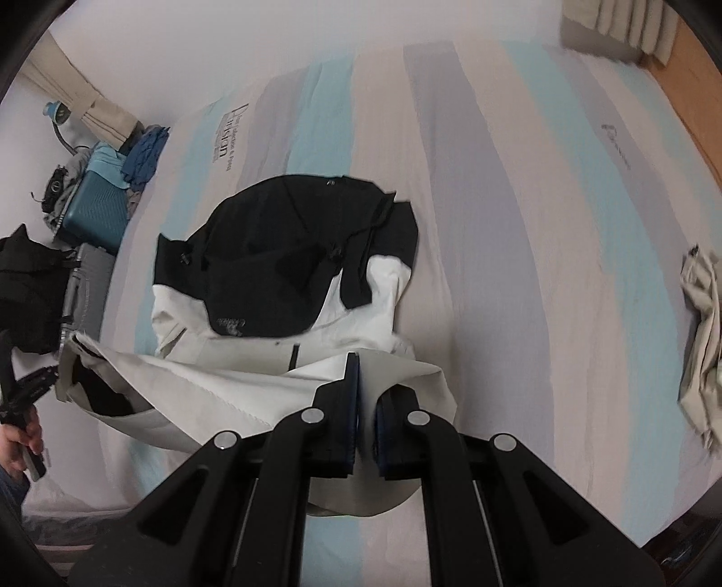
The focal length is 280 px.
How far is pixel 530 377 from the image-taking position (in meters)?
0.312

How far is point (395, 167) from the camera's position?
1.527 ft

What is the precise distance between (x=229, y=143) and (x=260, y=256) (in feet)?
1.775

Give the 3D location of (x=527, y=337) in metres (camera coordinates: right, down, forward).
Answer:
(0.218, 0.057, 0.330)

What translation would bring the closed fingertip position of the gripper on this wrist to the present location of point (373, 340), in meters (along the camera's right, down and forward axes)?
(0.008, 0.021, 0.225)

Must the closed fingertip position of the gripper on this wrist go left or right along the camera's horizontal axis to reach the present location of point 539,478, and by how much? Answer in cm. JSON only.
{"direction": "right", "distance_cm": 4.2}

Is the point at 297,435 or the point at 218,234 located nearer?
the point at 297,435

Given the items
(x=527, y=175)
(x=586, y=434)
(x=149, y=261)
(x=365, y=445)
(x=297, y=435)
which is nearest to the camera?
(x=297, y=435)

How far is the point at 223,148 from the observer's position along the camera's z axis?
2.091ft

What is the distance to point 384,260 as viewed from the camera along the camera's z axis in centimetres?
35.4

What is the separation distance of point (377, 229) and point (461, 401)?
254 millimetres

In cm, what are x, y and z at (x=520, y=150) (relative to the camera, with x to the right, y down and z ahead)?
(30.1, -28.4, 43.1)

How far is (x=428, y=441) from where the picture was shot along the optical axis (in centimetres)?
6.8

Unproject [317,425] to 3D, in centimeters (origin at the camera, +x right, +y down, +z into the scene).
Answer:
(-1.4, 3.8, 7.4)

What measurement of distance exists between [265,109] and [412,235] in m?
0.639

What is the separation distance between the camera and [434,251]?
1.293ft

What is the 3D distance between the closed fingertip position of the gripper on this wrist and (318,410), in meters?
0.051

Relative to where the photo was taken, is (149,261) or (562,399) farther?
(149,261)

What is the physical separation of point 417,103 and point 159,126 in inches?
39.85

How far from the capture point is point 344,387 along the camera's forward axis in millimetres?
95

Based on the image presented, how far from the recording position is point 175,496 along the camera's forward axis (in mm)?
43

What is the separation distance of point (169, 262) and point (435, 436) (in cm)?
52.2

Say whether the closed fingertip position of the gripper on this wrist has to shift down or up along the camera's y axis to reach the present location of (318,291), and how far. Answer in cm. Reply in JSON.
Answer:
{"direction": "up", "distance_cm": 4.2}

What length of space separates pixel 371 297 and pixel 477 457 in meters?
0.288

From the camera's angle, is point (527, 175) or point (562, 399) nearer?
point (562, 399)

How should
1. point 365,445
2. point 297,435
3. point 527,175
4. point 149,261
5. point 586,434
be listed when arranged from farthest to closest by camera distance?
point 149,261
point 527,175
point 586,434
point 365,445
point 297,435

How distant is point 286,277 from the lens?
0.358 meters
